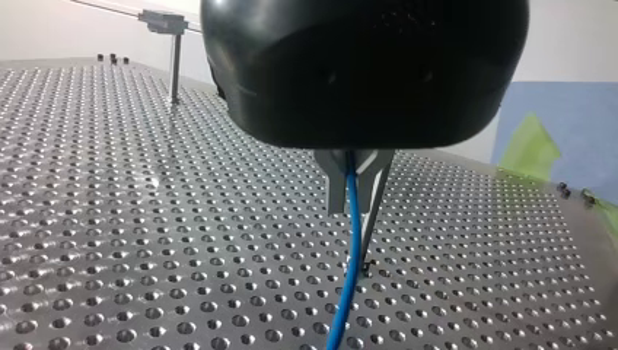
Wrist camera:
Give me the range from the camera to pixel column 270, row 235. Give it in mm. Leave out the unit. 335
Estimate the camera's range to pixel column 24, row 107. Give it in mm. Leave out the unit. 480
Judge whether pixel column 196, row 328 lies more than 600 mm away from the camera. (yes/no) No
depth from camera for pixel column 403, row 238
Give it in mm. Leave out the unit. 379
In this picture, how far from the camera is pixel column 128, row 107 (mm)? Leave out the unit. 554
